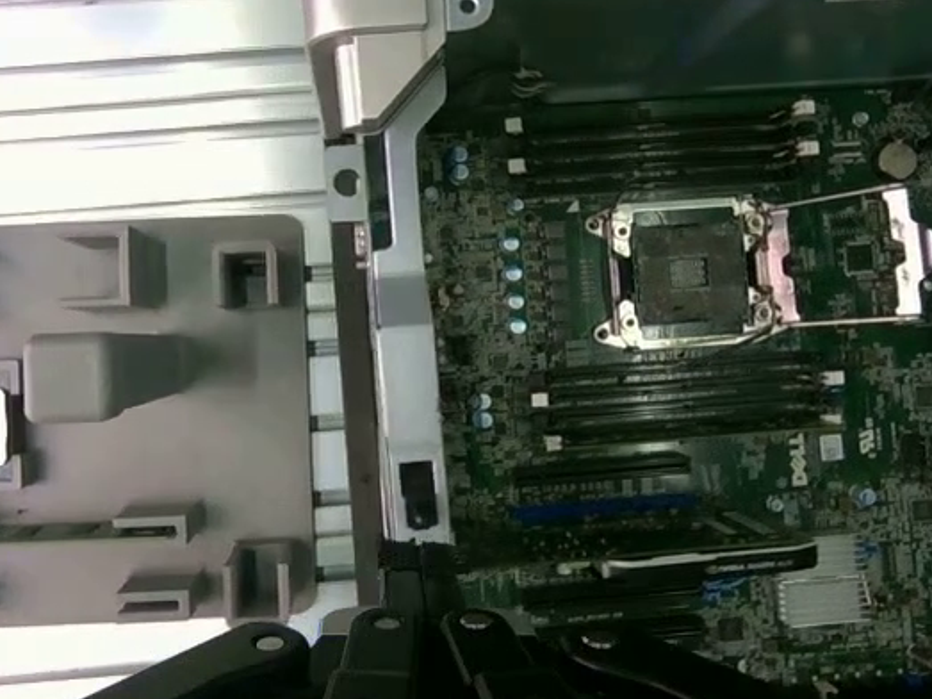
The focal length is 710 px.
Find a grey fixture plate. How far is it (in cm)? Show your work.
Position in the image: (221, 444)
Endpoints: (82, 224), (97, 622)
Span in pixels = √((97 − 82)² + (622 − 224)²) = 398 px
Actual span ≈ 20.4 cm
Distance from the camera = focal length × actual span / span in pixels = 710 × 20.4 / 398 = 36.4 cm
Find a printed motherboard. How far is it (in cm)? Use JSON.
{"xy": [688, 293], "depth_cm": 36.0}
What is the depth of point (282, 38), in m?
0.38
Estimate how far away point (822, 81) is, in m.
0.36
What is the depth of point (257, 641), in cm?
10.7
